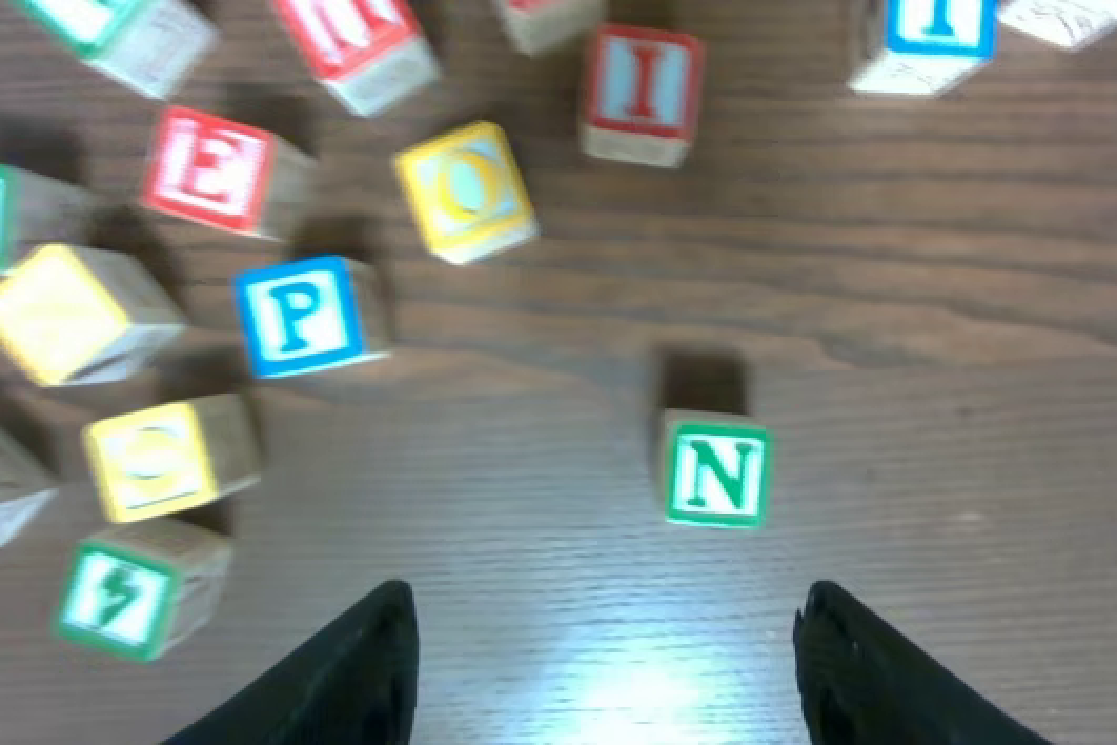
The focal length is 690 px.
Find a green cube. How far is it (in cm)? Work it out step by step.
Location: (716, 445)
Edge pixels: (711, 524), (719, 415)
Span in the image = √((719 − 711)² + (524 − 415)²) = 109 px
Real span ≈ 3.2 cm
Depth = focal length × real span ÷ span in the image = 690 × 3.2 ÷ 109 = 20.3 cm
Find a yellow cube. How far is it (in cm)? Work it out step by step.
Location: (459, 175)
Edge pixels: (416, 215), (520, 175)
Span in the image = √((520 − 416)² + (215 − 175)²) = 111 px
Real span ≈ 3.1 cm
Depth = focal length × real span ÷ span in the image = 690 × 3.1 ÷ 111 = 19.3 cm
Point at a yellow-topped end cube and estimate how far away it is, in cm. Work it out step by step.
Location: (80, 316)
Edge pixels: (20, 367), (137, 265)
Span in the image = √((137 − 20)² + (367 − 265)²) = 155 px
Real span ≈ 4.3 cm
Depth = focal length × real span ÷ span in the image = 690 × 4.3 ÷ 155 = 19.1 cm
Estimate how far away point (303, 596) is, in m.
0.23
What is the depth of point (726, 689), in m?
0.23
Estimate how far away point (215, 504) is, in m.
0.23
